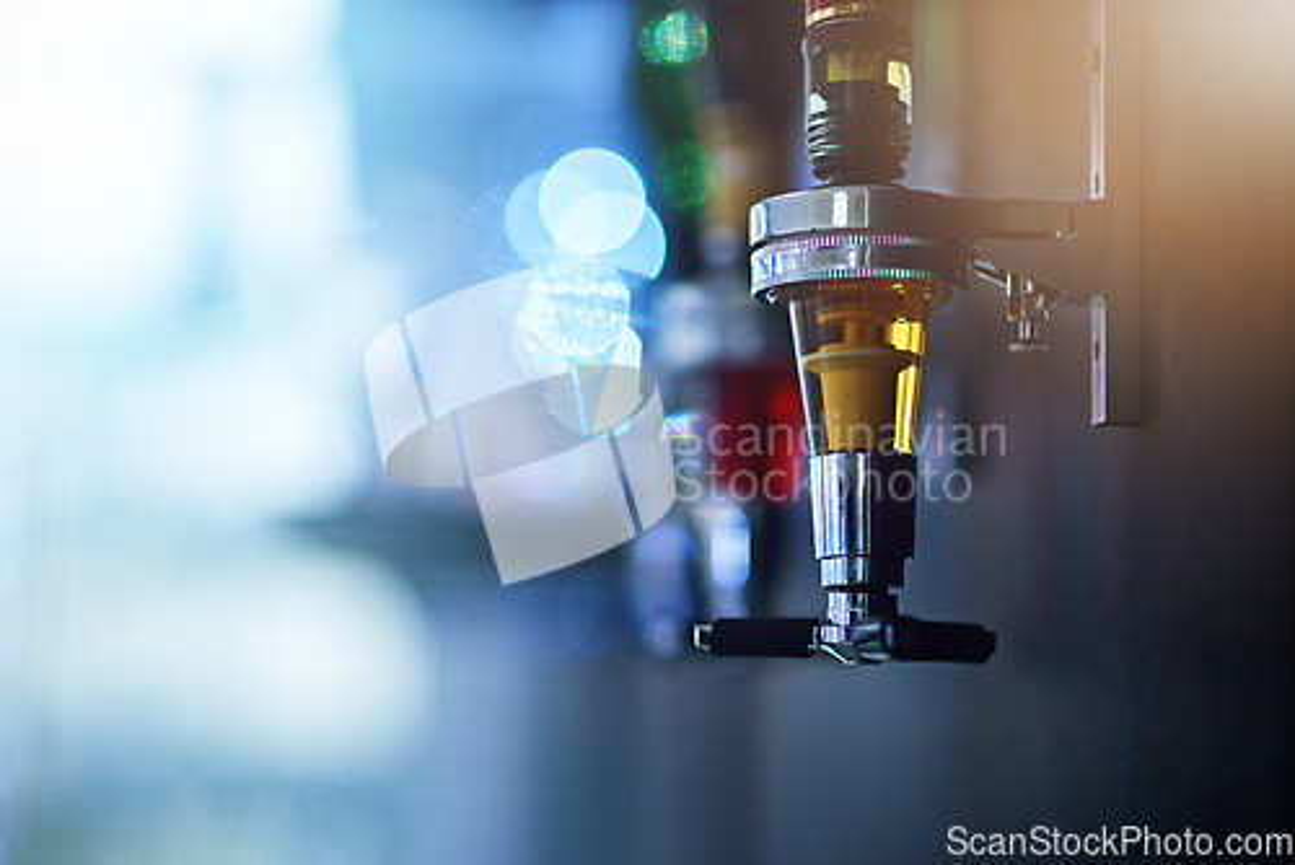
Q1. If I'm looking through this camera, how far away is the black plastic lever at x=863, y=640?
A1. 54.8 cm.

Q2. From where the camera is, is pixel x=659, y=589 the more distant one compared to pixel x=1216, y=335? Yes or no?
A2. Yes.

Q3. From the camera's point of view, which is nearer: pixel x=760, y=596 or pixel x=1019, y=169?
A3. Pixel x=1019, y=169.

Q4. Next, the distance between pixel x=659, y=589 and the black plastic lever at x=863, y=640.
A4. 25.1 cm.

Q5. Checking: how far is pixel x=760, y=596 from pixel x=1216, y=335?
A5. 21.6 cm.

